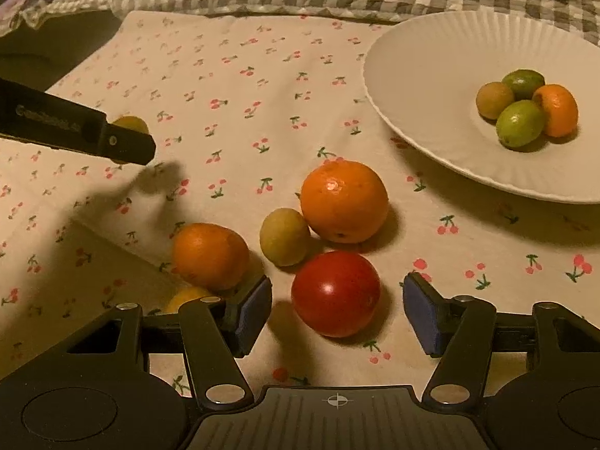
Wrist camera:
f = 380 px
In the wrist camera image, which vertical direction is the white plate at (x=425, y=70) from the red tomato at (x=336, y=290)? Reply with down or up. up
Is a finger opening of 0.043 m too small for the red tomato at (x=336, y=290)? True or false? False.
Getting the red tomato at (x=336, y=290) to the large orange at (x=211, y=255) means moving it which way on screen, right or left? left
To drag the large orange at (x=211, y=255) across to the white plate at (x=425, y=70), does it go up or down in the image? up
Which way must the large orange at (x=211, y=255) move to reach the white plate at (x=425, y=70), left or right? right
